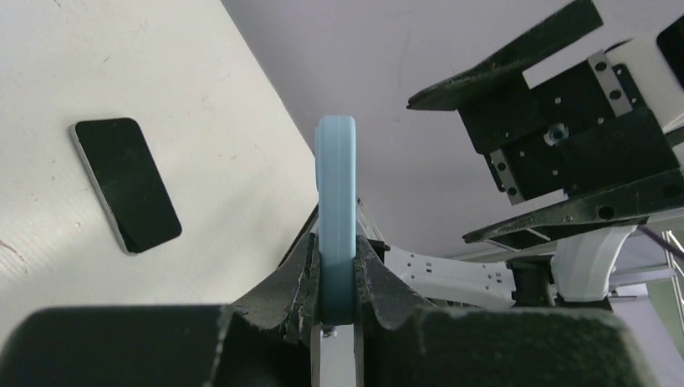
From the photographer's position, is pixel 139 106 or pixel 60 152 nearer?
pixel 60 152

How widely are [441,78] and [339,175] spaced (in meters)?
0.591

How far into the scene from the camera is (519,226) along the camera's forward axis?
0.243 meters

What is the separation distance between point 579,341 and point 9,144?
42.2 centimetres

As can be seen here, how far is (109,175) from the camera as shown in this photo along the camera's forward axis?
370mm

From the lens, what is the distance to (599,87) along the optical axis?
9.10 inches

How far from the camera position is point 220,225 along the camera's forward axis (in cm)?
48.2

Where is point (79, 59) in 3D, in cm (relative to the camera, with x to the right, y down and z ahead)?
(-28.2, -14.3, 38.6)

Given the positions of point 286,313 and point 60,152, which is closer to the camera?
point 286,313

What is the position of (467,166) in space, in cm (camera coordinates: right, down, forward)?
(24.8, -5.3, 72.0)

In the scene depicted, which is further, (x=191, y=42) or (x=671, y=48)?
(x=191, y=42)

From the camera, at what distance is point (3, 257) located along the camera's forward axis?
0.287m

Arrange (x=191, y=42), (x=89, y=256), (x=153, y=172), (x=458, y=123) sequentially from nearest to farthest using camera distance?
1. (x=89, y=256)
2. (x=153, y=172)
3. (x=191, y=42)
4. (x=458, y=123)

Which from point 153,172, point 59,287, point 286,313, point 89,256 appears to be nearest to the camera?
point 286,313

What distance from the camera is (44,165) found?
330 mm

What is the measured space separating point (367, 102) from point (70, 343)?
70.1 centimetres

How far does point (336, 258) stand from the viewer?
117 millimetres

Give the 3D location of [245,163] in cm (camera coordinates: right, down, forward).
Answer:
(-14.9, -4.6, 56.0)

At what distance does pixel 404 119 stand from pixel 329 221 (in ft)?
2.014

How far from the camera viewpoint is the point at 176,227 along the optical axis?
0.420 m

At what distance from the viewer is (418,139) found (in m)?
0.713

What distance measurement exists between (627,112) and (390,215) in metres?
0.614

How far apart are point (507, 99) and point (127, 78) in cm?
41.8
